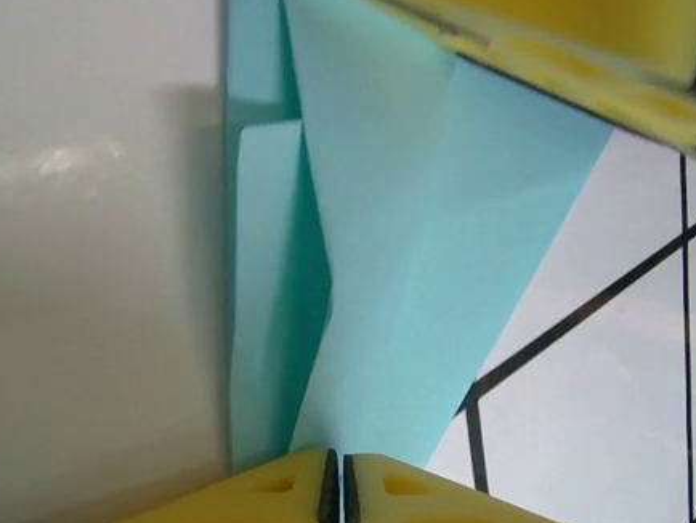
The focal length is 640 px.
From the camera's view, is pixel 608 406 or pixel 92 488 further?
pixel 608 406

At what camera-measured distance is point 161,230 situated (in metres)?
0.076

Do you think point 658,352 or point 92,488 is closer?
point 92,488

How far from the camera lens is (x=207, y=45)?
77 mm

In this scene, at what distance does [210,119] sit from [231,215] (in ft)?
0.041

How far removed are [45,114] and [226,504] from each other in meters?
0.048

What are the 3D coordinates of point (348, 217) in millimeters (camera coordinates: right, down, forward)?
(0, -6, 93)

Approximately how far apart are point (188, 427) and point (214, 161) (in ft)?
0.113

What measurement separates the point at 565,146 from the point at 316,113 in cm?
6.6

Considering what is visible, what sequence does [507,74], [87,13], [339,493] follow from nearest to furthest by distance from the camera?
1. [87,13]
2. [339,493]
3. [507,74]

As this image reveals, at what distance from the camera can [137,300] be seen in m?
0.075

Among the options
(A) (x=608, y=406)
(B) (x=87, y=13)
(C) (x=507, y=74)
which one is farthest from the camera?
(A) (x=608, y=406)

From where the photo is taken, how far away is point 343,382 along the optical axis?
3.82 inches

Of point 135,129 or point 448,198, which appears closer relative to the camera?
point 135,129

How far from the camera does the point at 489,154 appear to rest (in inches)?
4.51

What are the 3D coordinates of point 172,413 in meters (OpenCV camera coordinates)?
(-0.022, 0.019, 0.080)

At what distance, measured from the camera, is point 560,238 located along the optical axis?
5.38 inches

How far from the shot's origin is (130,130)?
72 millimetres

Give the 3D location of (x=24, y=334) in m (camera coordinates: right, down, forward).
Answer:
(-0.035, 0.008, 0.067)

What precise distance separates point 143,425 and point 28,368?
0.64 inches

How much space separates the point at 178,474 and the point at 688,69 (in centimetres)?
7.2

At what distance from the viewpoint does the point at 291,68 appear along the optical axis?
84 mm

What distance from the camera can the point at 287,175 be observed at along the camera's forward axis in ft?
0.281
